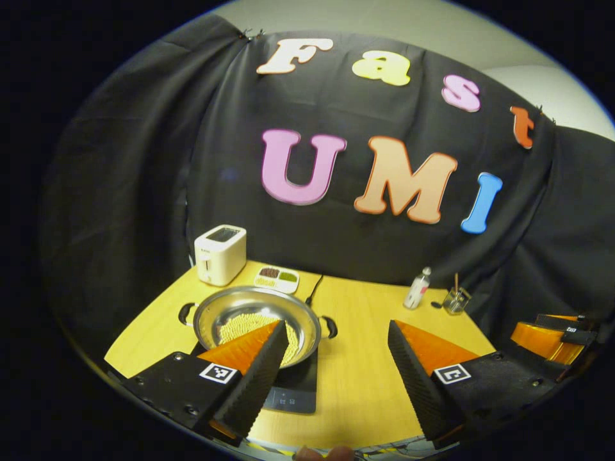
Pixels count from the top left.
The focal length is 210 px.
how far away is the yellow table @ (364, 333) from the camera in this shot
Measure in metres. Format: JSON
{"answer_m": 0.507}
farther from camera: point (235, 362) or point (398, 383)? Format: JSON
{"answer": "point (398, 383)"}
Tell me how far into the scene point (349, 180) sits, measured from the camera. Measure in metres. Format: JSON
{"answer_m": 0.675}
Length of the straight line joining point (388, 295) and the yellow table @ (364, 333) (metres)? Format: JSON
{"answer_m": 0.266}
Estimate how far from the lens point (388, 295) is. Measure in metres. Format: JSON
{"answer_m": 0.716}
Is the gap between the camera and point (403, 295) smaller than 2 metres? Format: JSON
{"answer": true}
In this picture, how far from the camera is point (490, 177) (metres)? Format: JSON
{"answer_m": 0.551}
